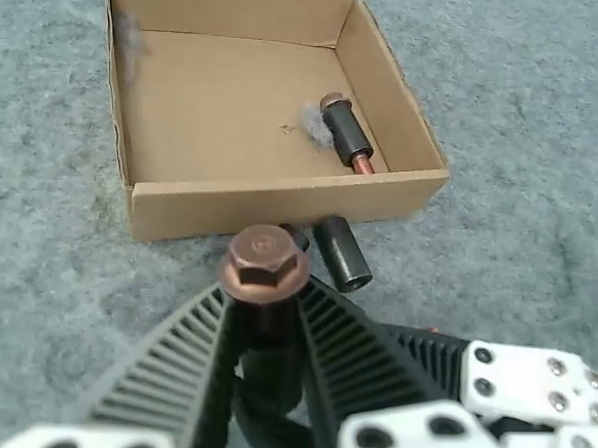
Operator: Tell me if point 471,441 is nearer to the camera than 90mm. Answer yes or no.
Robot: Yes.
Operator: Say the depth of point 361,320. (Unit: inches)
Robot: 4.1
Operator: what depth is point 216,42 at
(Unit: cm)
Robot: 26.5
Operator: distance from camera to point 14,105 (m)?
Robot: 0.212
